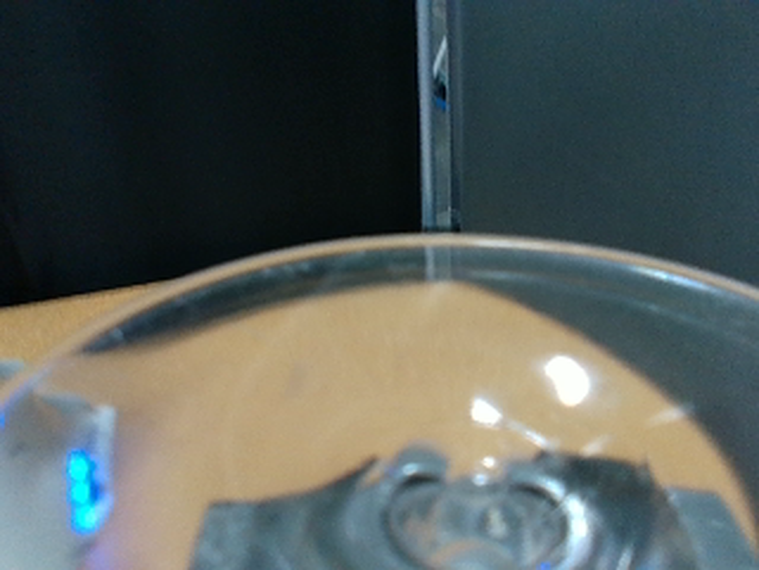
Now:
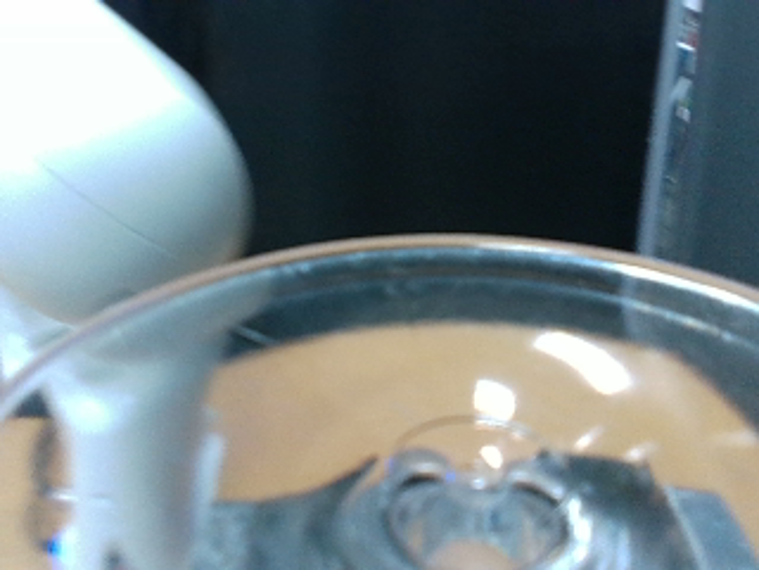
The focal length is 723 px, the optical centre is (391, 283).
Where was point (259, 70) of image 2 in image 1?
out of view
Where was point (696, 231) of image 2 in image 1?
[461, 79]
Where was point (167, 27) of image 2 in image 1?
out of view
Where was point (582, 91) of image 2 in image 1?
out of view
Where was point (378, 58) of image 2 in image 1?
out of view
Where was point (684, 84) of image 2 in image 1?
out of view
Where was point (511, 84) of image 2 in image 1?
out of view
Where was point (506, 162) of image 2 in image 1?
[267, 27]
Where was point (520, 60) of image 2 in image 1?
out of view
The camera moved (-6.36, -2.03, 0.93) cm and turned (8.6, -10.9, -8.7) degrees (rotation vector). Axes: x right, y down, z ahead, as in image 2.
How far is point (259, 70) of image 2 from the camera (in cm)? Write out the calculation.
In image 1: out of view, so can't triangulate
Depth ~ 64.8 cm
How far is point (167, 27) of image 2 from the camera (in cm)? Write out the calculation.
In image 1: out of view, so can't triangulate
Depth ~ 61.4 cm
